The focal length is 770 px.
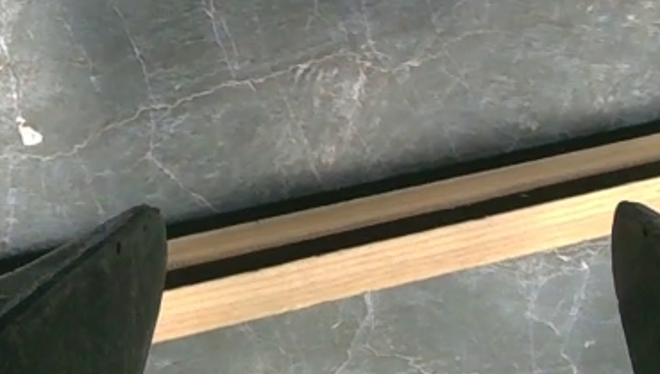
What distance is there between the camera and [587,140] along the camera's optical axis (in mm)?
214

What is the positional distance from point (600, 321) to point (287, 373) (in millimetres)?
103

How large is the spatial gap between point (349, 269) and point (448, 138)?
4.4 centimetres

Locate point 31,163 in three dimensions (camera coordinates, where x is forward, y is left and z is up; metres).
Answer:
(0.187, 0.069, 0.006)

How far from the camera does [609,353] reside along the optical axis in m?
0.259

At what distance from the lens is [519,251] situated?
0.664 ft

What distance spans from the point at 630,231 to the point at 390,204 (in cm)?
7.7

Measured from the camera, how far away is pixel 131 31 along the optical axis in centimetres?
17.5

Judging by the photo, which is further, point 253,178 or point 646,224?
point 253,178

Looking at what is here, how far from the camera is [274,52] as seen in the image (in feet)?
0.603

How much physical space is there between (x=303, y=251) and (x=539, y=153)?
2.84 inches

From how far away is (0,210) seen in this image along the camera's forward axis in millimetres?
191

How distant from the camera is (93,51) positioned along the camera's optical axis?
17.6 centimetres

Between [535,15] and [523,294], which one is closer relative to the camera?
[535,15]

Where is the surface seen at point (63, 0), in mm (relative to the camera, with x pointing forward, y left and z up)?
(169, 57, 40)

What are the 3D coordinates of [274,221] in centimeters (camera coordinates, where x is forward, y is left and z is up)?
(19.8, 1.3, -0.8)

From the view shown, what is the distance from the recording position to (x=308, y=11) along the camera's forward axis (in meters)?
0.180

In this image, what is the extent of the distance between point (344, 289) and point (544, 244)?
0.178 feet

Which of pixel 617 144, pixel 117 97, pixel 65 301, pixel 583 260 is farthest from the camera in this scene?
pixel 583 260

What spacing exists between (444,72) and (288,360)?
0.319 ft

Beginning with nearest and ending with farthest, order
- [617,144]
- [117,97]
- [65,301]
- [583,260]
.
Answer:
[65,301] < [117,97] < [617,144] < [583,260]

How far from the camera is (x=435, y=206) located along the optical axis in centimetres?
20.2

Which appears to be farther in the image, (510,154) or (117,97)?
(510,154)
